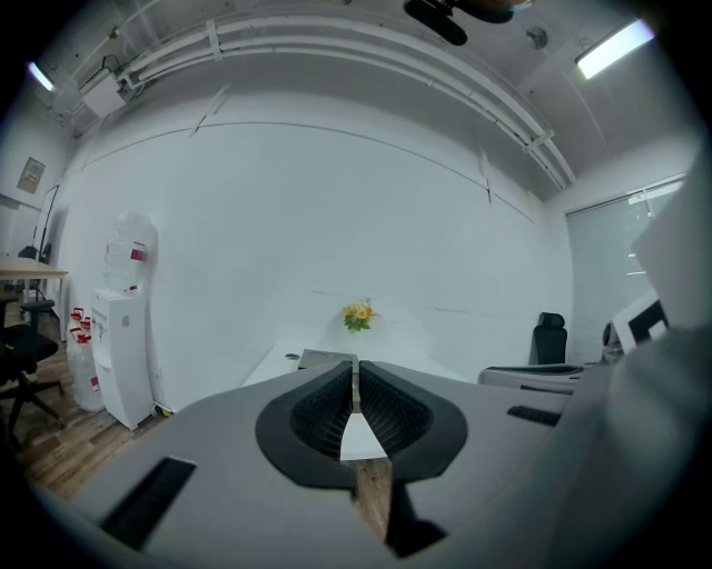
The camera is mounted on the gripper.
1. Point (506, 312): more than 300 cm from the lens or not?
No
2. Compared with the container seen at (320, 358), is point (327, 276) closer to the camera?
No
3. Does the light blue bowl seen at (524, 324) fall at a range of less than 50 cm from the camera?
No light blue bowl in view
